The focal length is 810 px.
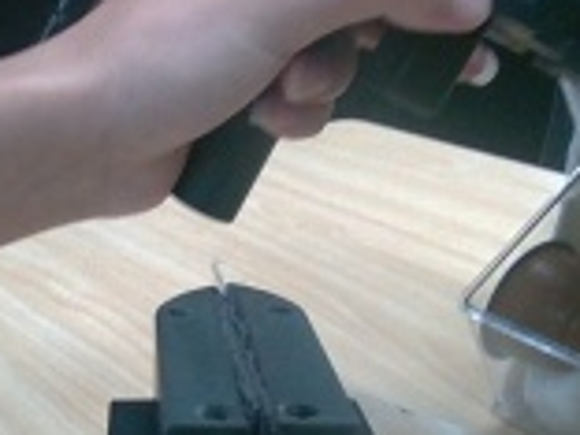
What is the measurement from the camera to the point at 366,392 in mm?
402

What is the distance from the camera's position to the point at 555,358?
31.3cm

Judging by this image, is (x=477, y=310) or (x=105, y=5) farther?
(x=477, y=310)

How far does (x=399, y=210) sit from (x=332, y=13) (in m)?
0.405

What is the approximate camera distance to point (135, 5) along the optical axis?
0.216 meters

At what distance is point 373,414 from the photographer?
386 mm

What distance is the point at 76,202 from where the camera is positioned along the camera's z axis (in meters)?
0.229

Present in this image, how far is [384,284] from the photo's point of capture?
0.503 m

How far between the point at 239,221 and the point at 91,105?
381mm

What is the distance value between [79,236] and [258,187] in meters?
0.151

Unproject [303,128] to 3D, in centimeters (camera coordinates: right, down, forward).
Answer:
(0.3, -2.5, 24.2)

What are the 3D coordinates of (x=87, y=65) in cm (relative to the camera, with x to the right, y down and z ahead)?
(-5.3, -4.0, 21.0)

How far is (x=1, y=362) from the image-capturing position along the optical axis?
0.419m

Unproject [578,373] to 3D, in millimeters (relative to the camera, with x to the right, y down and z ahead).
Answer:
(104, 59, 315)

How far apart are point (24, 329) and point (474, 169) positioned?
38.7 centimetres

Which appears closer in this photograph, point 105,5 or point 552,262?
point 105,5

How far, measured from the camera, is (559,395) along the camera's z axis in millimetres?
339

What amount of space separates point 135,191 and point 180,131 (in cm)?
2.8

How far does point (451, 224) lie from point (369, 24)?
1.178 ft

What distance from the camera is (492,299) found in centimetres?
33.0
